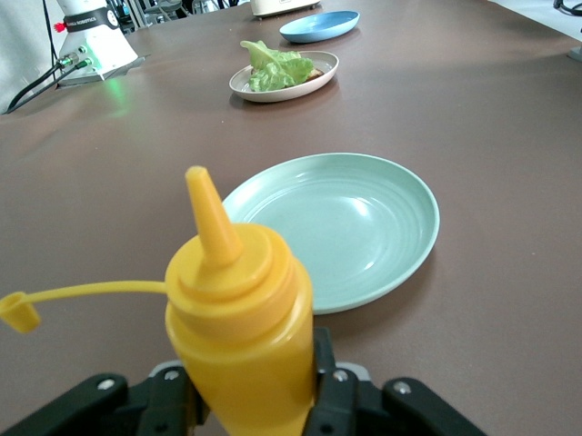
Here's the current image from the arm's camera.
i need the depth for the surface at column 343, row 84
(Unit: m) Leave out the unit. Answer: 0.592
In terms of distance to the camera, which is greater: the surface at column 560, row 379 or the surface at column 269, row 341? Answer: surface at column 560, row 379
distance from the surface at column 59, row 57 to the surface at column 269, row 341 (m)? Leave out the unit. Answer: 1.201
What distance separates the surface at column 283, row 381 from the surface at column 85, row 96 (m)? Leave out the unit. Answer: 0.959
How far away does the surface at column 59, row 57 sit from the point where this was shot (m)? Leave out the unit. Answer: 0.978
More than 0.9 metres between the camera and the surface at column 40, row 143? Reply YES or NO. Answer: NO
How far apart, point to point, are the surface at column 560, row 379 and the surface at column 40, row 143 (m)? Leave out the unit. Answer: 0.813
